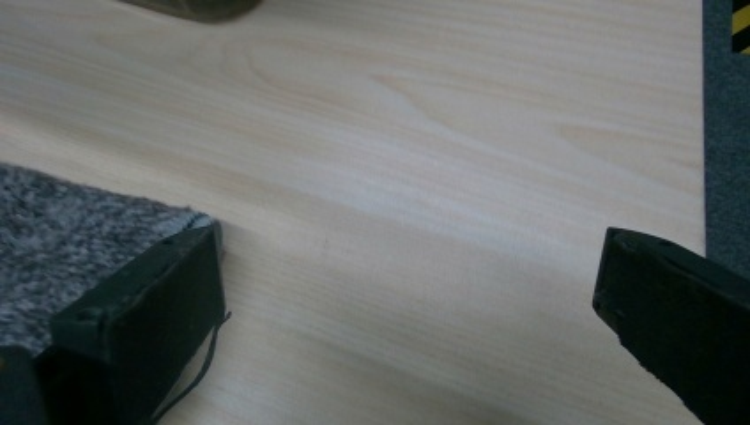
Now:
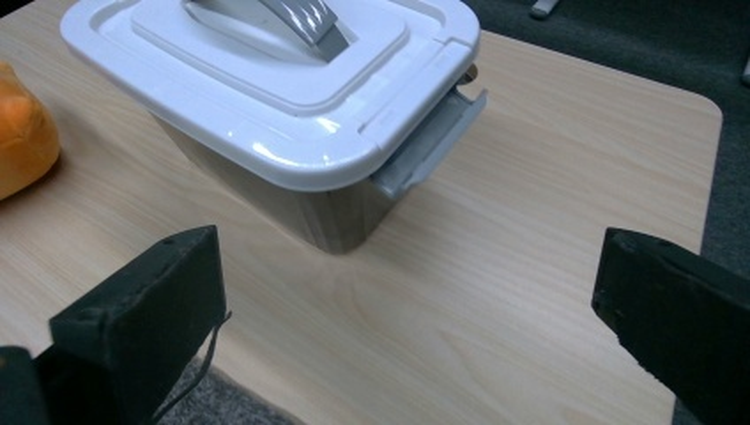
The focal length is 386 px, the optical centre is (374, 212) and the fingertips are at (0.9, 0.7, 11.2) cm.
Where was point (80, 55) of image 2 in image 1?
out of view
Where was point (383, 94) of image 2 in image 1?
out of view
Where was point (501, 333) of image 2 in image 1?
[461, 64]
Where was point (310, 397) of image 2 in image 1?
[197, 181]
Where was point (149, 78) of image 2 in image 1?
out of view
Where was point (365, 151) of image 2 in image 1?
out of view
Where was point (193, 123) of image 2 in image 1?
out of view
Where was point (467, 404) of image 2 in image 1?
[426, 146]
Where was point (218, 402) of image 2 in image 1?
[42, 201]
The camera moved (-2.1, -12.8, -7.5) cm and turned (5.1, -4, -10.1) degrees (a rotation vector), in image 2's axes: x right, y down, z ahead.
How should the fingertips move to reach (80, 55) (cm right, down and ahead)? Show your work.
Match in image 1: out of view, so can't triangulate
Estimated depth: about 22.7 cm
Right of the camera: about -17.5 cm
Down from the camera: about -9.3 cm
From the fingertips = (right, down, depth) - fingertips = (-17.5, -9.3, 22.7) - (0.9, 0.7, 11.2) = (-18.4, -10.0, 11.5) cm
Is that point where the fingertips would close? no
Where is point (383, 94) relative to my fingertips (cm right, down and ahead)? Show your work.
Match in image 1: out of view, so can't triangulate
Estimated depth: about 20.2 cm
Right of the camera = (x - centre x) * depth / focal length = (383 - 374) * 20.2 / 386 = 0.5 cm
Down from the camera = (y - centre y) * depth / focal length = (94 - 212) * 20.2 / 386 = -6.2 cm
From the fingertips = (right, down, depth) - fingertips = (0.5, -6.2, 20.2) - (0.9, 0.7, 11.2) = (-0.4, -6.9, 9.0) cm
Is that point where the fingertips would close? no
